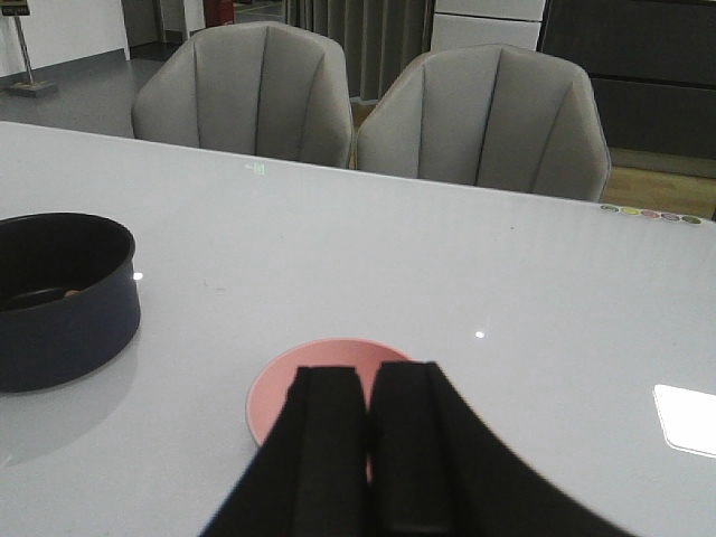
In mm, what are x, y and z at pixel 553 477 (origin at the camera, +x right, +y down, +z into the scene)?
(146, 163, 408)

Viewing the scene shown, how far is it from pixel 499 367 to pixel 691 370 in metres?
0.181

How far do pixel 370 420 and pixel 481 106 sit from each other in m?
1.108

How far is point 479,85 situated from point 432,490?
1.132 meters

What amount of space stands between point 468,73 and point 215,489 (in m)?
0.962

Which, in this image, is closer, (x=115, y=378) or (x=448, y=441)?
(x=448, y=441)

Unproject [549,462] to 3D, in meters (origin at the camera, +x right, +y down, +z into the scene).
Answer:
(0.147, 0.156, 0.419)

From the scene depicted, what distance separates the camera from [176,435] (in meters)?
0.426

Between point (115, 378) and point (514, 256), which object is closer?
point (115, 378)

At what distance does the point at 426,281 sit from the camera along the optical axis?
2.076ft

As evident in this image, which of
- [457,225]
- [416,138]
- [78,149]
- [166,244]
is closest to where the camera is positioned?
[166,244]

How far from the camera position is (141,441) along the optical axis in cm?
41.9

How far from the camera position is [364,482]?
8.2 cm

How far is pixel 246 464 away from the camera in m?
0.405

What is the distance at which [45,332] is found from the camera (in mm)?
428

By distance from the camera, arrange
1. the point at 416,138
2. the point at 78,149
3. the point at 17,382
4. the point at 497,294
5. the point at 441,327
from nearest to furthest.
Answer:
the point at 17,382, the point at 441,327, the point at 497,294, the point at 78,149, the point at 416,138

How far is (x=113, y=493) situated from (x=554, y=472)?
31.4cm

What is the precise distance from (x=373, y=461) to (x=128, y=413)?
16.10 inches

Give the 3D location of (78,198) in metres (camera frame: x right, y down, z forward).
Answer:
(-0.392, -0.081, 0.788)

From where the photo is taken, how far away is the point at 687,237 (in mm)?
747

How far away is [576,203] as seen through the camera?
0.835 m

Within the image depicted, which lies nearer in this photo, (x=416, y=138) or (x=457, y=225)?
(x=457, y=225)

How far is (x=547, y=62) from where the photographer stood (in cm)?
108.2
